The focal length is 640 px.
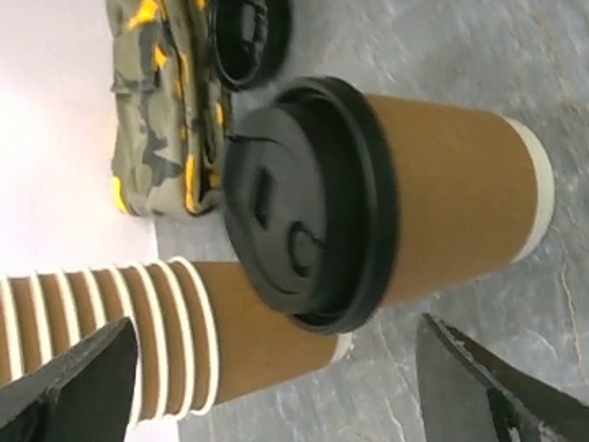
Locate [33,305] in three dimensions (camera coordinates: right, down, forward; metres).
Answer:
(-0.120, 0.039, 0.291)

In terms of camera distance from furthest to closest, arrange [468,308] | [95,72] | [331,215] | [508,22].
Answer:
[95,72]
[468,308]
[508,22]
[331,215]

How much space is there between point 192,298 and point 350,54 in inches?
6.18

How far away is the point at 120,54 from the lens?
621mm

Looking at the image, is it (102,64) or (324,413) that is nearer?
(324,413)

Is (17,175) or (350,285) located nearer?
(350,285)

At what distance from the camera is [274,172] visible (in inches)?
8.51

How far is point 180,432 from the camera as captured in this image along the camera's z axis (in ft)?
2.312

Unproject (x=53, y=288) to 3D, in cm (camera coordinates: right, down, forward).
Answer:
(-11.5, 3.2, 30.1)

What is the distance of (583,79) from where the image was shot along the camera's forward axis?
0.752 feet

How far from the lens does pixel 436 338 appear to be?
127mm

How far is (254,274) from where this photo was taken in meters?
0.236

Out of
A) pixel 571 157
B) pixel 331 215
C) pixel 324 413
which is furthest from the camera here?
pixel 324 413

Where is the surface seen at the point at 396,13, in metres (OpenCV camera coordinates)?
(0.050, -0.100, 0.317)

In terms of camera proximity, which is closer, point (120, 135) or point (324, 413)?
point (324, 413)

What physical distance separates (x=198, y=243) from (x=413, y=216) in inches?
16.38

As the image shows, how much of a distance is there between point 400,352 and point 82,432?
253 millimetres

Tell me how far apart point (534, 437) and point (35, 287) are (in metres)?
0.268

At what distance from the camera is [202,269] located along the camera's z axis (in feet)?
1.114

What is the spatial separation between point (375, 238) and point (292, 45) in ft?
0.829

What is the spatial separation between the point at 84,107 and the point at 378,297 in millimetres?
592

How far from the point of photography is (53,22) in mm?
700

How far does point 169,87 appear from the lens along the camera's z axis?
515mm
